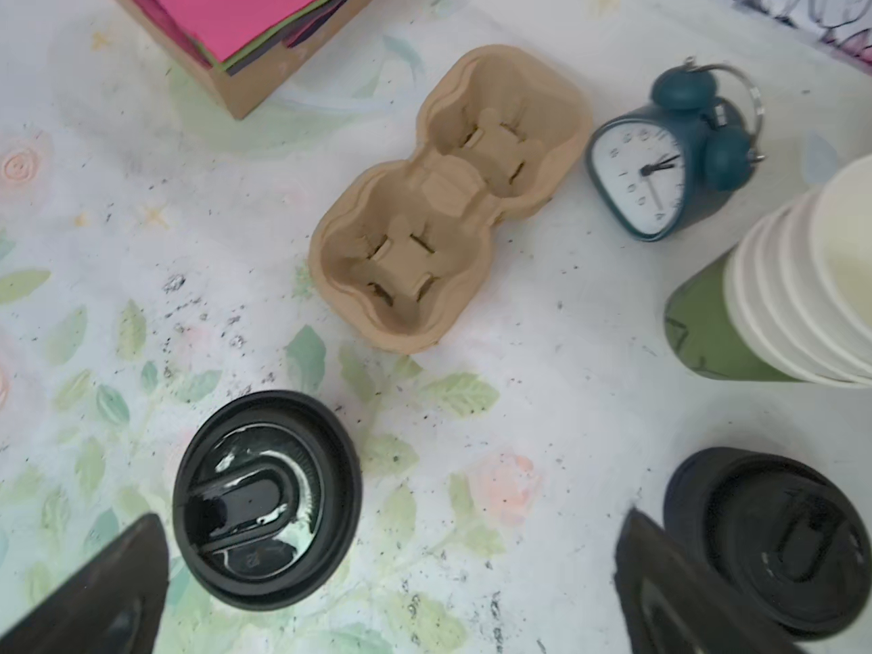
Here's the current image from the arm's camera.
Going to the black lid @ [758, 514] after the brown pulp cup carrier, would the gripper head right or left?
right
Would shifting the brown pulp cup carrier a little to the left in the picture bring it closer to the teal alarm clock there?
no
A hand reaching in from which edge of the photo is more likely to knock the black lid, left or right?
right
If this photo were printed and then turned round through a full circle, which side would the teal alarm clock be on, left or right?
right
